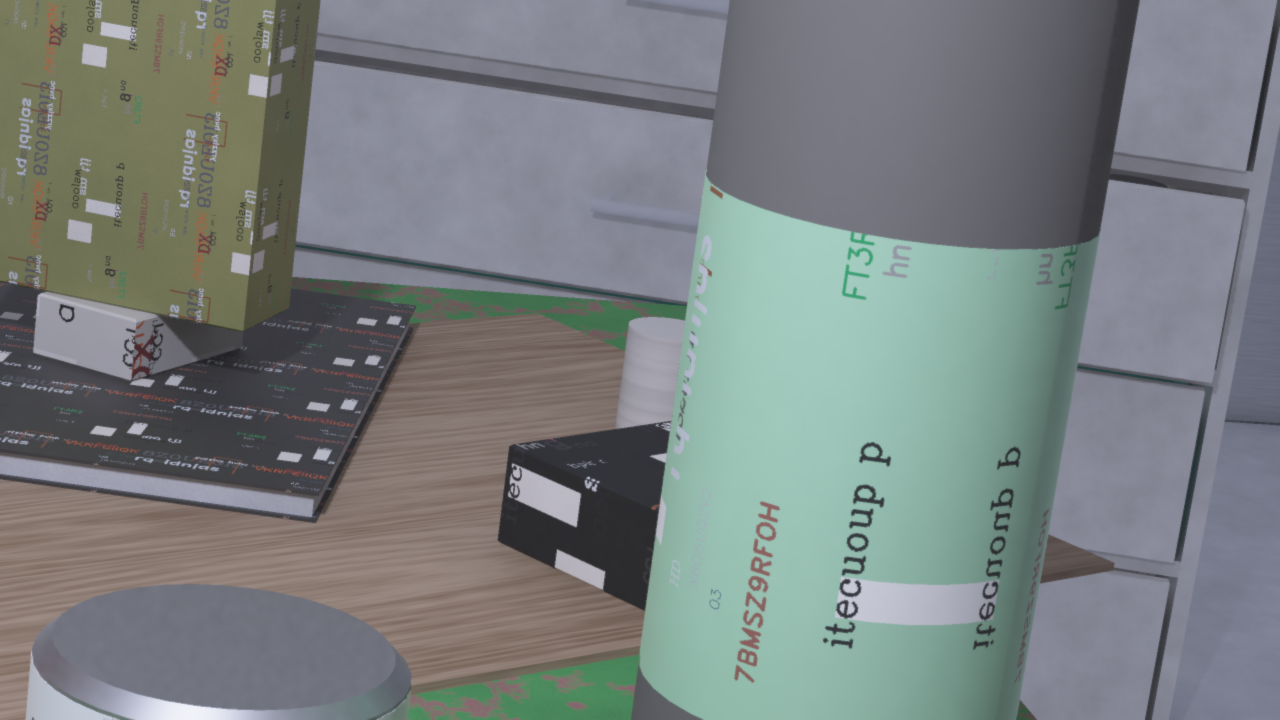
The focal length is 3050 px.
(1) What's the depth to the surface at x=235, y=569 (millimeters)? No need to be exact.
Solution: 837 mm
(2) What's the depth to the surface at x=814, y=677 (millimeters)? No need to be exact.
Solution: 658 mm
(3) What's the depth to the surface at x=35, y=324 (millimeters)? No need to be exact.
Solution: 1015 mm
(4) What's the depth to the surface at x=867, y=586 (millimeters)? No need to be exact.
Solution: 652 mm
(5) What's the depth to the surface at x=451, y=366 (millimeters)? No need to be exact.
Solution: 1067 mm
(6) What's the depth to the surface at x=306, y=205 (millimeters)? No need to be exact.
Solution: 2432 mm
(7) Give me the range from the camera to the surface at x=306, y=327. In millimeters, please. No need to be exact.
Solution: 1056 mm
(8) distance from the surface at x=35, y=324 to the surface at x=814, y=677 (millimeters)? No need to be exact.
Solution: 437 mm
